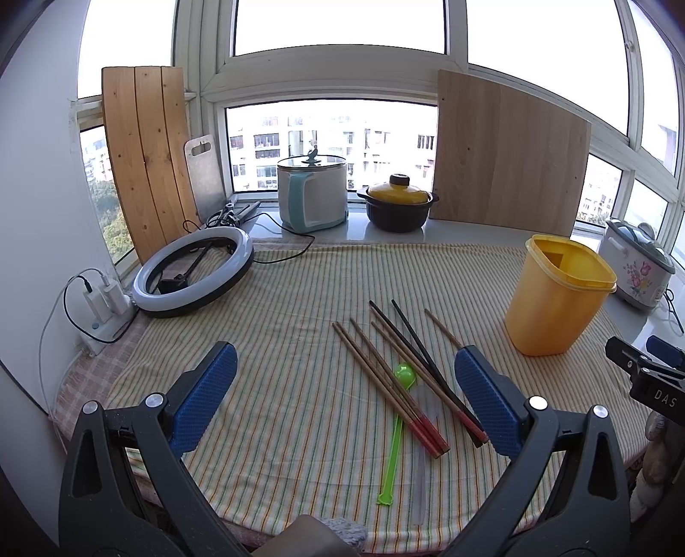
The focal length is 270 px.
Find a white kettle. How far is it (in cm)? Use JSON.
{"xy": [312, 186], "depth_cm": 52.4}
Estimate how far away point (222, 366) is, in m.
0.09
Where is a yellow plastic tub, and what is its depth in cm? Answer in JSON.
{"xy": [564, 281], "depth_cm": 21.1}
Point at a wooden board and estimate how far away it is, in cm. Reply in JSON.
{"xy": [512, 153], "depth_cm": 55.7}
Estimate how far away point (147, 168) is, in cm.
40.4
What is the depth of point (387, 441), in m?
0.22
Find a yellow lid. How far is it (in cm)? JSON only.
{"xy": [398, 192], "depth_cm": 56.5}
